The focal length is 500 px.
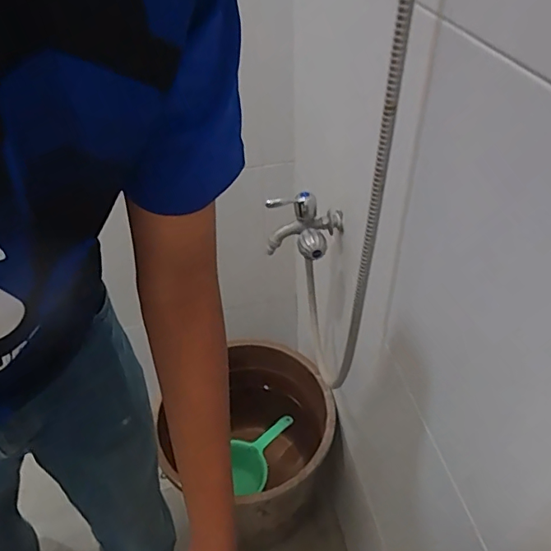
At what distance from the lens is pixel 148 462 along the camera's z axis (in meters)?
0.69

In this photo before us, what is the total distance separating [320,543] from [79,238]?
111.4 centimetres

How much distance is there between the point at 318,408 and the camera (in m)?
1.14

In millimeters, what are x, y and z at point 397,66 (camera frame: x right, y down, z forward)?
(103, -176, 417)

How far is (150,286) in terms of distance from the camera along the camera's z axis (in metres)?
0.41

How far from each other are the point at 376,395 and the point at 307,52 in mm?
572

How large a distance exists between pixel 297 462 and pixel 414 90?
1031 millimetres

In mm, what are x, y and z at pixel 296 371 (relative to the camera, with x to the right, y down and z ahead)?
(48, 218, 1130)

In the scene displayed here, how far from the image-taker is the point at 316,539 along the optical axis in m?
1.19

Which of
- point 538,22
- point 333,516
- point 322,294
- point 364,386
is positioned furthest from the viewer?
point 333,516

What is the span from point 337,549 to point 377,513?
389mm

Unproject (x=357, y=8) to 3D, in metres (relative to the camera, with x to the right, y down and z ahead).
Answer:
(0.116, -0.378, 0.703)

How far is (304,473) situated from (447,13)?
2.555ft

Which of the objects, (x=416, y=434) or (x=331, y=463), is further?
(x=331, y=463)

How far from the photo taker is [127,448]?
0.63 metres

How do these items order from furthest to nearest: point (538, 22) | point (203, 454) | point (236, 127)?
1. point (203, 454)
2. point (236, 127)
3. point (538, 22)

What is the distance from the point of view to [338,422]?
3.384 ft

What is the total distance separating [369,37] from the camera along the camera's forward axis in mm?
689

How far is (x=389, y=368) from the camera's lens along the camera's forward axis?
676 millimetres

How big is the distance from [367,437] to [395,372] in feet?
0.75

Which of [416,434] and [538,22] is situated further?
[416,434]

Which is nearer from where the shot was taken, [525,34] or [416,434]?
[525,34]

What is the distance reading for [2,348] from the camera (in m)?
0.32
